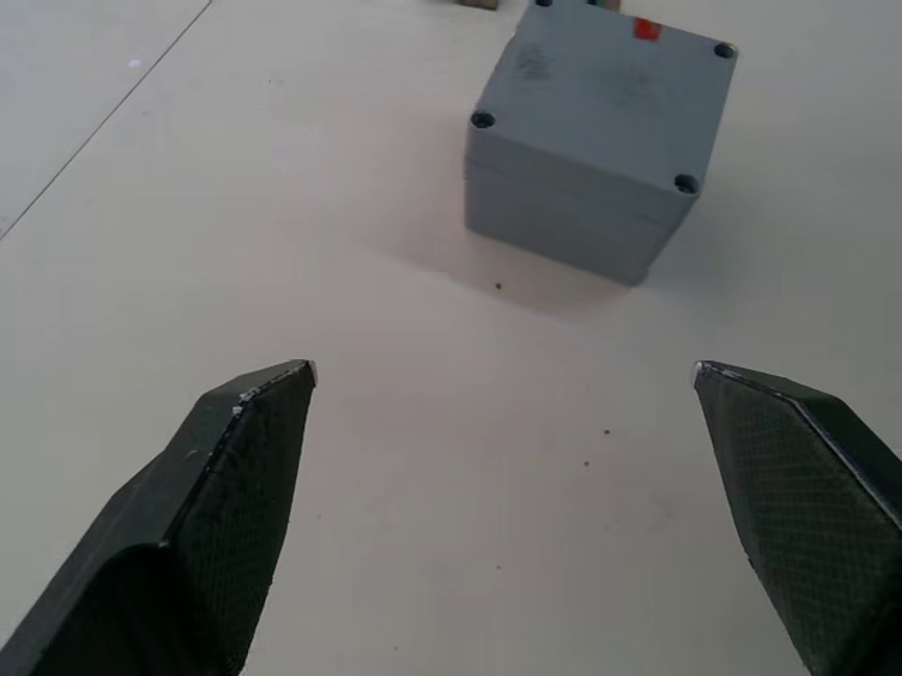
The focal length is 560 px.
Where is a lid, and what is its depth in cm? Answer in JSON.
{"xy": [606, 99], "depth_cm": 18.4}
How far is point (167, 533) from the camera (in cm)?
5.6
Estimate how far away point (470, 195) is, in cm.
20.8
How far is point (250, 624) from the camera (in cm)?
7.1
